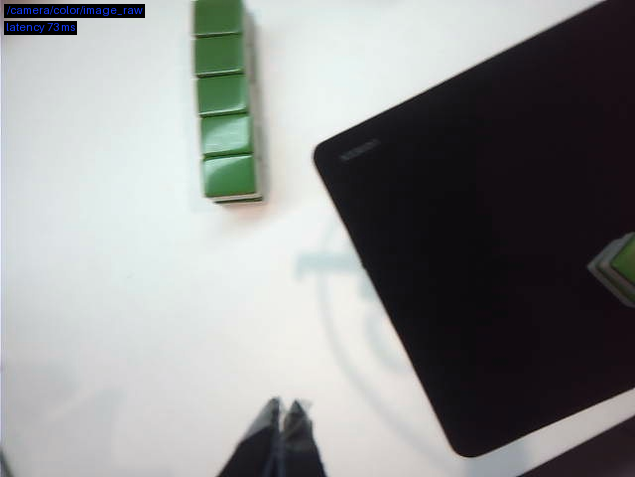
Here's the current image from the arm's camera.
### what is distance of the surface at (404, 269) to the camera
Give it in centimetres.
The surface at (404, 269) sits about 37.9 cm away.

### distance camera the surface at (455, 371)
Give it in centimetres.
About 36.7 cm from the camera.

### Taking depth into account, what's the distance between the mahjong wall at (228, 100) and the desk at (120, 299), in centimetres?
Approximately 20.4 cm.

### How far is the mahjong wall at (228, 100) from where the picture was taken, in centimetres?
36.9 cm.

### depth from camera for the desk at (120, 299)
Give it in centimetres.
I'd say 41.2 cm.

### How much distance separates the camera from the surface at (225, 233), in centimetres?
About 40.5 cm.

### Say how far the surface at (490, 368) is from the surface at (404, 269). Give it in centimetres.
That's roughly 10.3 cm.

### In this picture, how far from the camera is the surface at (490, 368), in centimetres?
The surface at (490, 368) sits about 36.4 cm away.

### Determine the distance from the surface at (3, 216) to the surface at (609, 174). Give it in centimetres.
Estimated: 54.4 cm.

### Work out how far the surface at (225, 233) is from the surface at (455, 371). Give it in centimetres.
Just about 23.0 cm.

